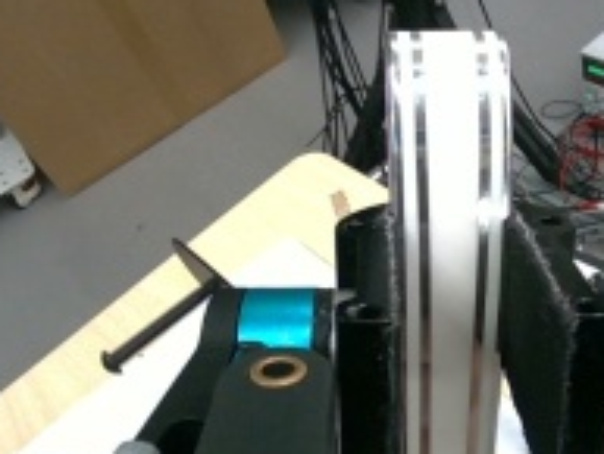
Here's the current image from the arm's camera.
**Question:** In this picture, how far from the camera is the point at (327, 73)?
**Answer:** 1.17 meters

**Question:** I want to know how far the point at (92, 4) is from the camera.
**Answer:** 1.63 meters

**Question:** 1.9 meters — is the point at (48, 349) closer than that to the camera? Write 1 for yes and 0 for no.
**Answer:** 1

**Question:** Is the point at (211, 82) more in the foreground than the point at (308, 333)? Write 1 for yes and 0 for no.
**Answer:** 0

